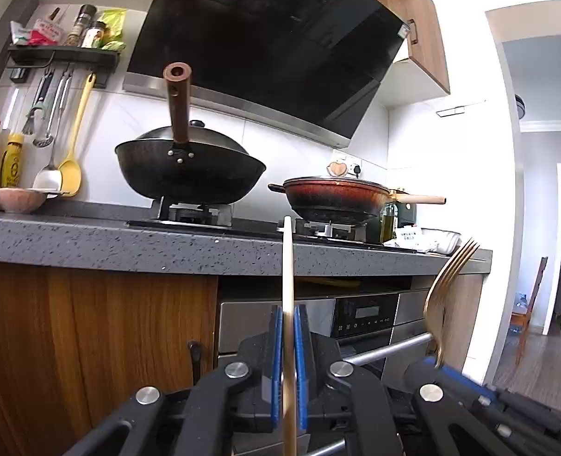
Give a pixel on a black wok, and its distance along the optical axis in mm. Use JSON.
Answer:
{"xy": [190, 169], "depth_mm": 506}

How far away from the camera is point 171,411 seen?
64 mm

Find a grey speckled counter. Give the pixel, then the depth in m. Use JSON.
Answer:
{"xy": [104, 239], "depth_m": 0.252}

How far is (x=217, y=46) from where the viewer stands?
0.74 m

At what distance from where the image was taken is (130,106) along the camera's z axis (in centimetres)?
75.7

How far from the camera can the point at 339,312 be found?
0.47 meters

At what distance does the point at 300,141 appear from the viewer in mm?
1100

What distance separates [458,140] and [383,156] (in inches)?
16.48

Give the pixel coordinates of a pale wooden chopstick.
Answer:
(288, 266)

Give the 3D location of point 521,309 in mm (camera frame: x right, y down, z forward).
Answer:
(2059, 655, 1701)

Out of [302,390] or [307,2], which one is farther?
[307,2]

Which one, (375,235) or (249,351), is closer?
(249,351)

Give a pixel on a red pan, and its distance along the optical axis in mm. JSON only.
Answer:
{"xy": [336, 199], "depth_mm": 743}

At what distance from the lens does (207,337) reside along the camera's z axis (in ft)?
1.13

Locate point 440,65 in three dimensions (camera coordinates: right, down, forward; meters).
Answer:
(0.738, -0.774, 1.018)

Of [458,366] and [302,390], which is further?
[458,366]

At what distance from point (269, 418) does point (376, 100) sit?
156.2 cm

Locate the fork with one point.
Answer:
(433, 310)

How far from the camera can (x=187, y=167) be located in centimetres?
50.2

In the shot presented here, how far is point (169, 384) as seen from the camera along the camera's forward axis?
0.32 metres

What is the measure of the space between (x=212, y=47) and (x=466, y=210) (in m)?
1.12

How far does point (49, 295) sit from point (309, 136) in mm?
1037
